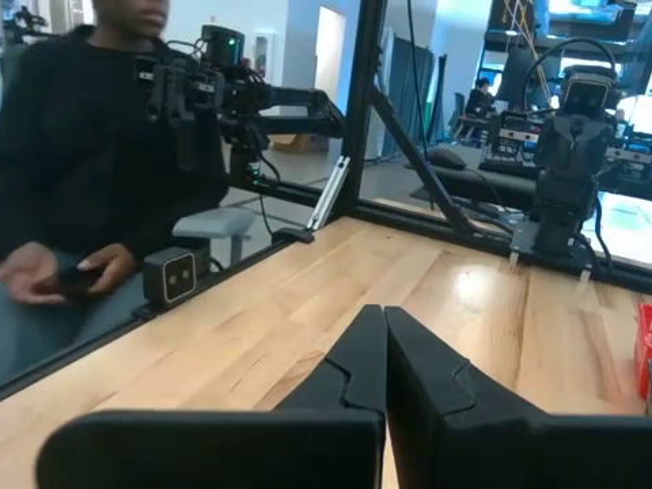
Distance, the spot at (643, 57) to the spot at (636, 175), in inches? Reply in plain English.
Straight-line distance, the spot at (643, 57) to the spot at (636, 175): 25.2 inches.

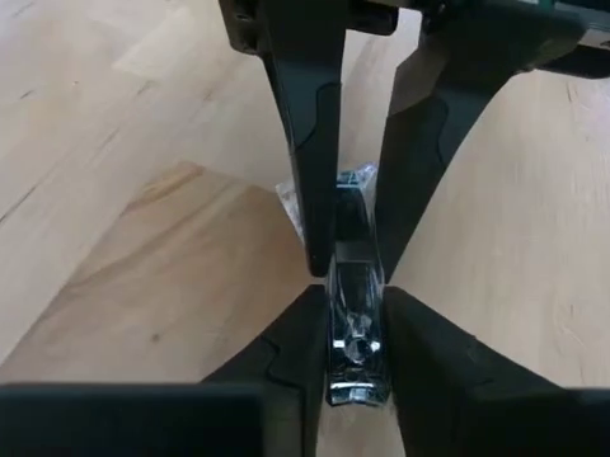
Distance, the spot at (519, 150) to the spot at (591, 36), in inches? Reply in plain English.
Straight-line distance, the spot at (519, 150) to the spot at (591, 36): 3.2 inches.

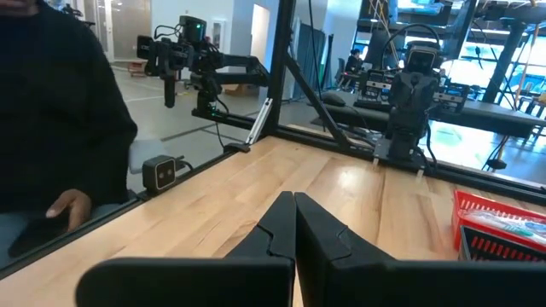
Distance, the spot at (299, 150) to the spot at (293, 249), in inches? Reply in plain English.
Straight-line distance, the spot at (299, 150) to the spot at (293, 249): 26.2 inches.

